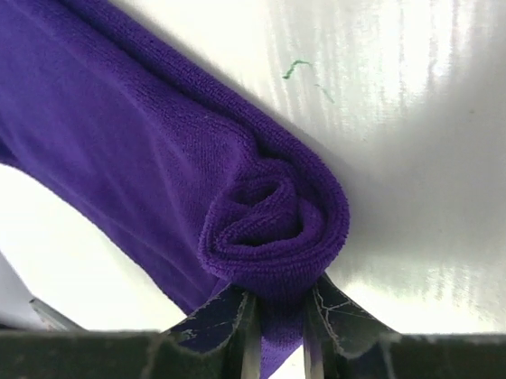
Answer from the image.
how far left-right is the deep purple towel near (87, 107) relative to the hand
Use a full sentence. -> Laterally, the deep purple towel near (87, 107) lies away from the gripper tips by 0.088 metres left.
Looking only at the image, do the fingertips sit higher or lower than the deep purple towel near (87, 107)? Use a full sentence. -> The fingertips are lower in the image.
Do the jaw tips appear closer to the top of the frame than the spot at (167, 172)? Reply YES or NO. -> NO.
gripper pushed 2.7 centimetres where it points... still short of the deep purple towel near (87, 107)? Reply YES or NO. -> YES.
